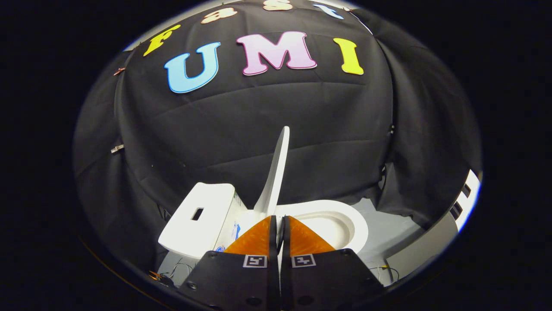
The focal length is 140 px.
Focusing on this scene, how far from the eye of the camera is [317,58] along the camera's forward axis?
51.3 centimetres

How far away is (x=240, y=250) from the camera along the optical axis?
3.08 inches

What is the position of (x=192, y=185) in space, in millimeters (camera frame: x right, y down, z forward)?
(-533, 174, 741)

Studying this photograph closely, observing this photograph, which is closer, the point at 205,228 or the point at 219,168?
the point at 205,228

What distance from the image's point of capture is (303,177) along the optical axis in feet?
2.724

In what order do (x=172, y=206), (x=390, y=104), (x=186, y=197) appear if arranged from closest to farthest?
(x=186, y=197)
(x=390, y=104)
(x=172, y=206)

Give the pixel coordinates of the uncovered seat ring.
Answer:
[345, 220]

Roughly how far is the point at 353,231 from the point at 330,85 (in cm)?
76.9

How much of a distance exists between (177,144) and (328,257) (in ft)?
2.662

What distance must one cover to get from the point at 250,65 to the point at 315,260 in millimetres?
749

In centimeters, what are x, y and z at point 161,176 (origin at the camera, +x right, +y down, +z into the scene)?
(-76.1, 11.6, 67.4)

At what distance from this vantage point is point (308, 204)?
22.88 inches

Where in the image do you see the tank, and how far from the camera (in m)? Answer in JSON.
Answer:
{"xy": [198, 220], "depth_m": 0.334}

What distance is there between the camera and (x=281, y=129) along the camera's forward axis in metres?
0.681

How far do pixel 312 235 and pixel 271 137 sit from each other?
2.067ft

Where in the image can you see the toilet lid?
[276, 173]

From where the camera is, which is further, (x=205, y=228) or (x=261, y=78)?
(x=261, y=78)

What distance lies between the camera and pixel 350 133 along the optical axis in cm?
73.9

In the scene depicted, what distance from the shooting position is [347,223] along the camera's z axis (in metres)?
0.471

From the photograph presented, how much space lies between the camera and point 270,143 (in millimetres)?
704
